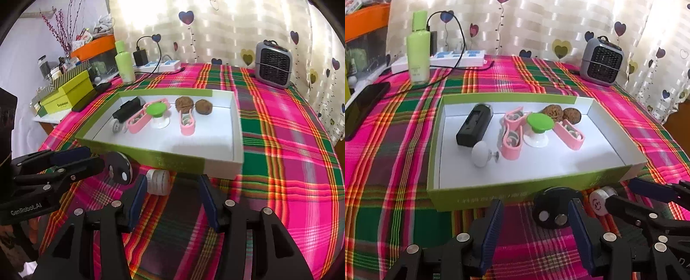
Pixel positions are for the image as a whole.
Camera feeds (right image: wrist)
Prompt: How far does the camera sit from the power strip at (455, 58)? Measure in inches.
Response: 14.8

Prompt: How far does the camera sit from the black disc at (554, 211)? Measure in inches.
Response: 5.2

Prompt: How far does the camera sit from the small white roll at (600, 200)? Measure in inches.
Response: 5.8

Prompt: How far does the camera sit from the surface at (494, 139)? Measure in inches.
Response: 8.4

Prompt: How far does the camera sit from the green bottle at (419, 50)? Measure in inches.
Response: 10.4

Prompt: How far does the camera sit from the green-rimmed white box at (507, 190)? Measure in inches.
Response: 5.3

